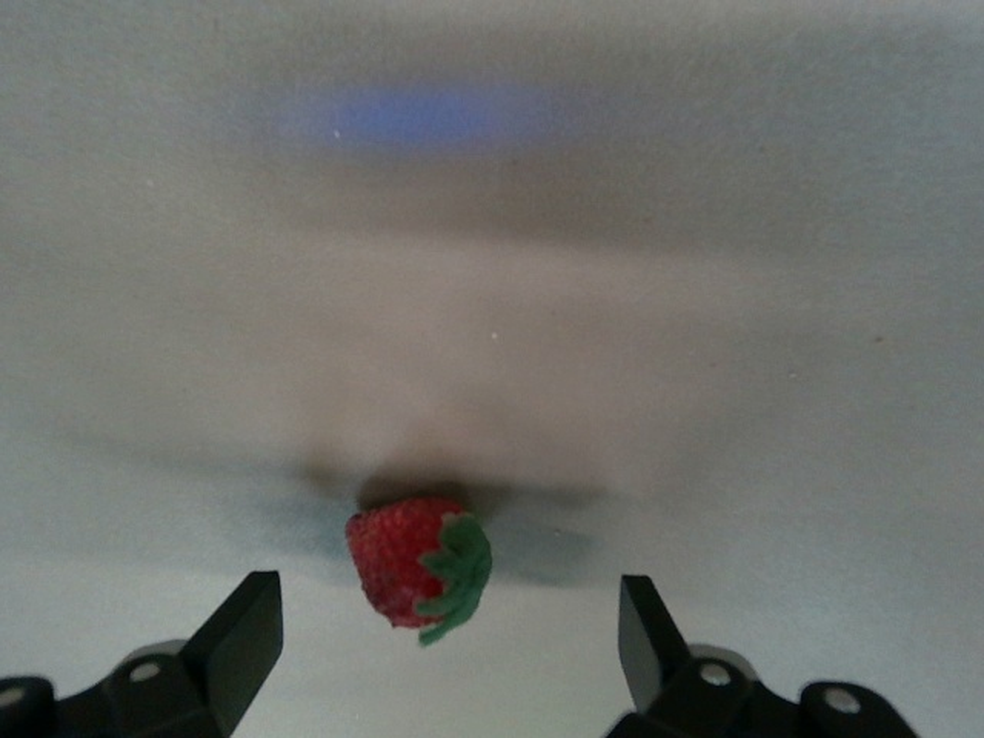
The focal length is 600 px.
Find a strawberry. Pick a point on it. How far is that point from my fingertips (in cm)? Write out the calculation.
Where the fingertips would meet: at (456, 588), depth ≈ 16.4 cm
Strawberry: at (422, 554), depth ≈ 13.1 cm
Forward = object depth − fingertip depth = 13.1 − 16.4 = -3.3 cm
Right of the fingertips ≈ -0.5 cm
Down from the fingertips ≈ -2.0 cm
Straight-line distance = √(forward² + right² + down²) = √((-3.3)² + (-0.5)² + (-2.0)²) = 3.9 cm
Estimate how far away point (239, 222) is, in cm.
11.3
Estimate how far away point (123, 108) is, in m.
0.103
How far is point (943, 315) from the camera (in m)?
0.120
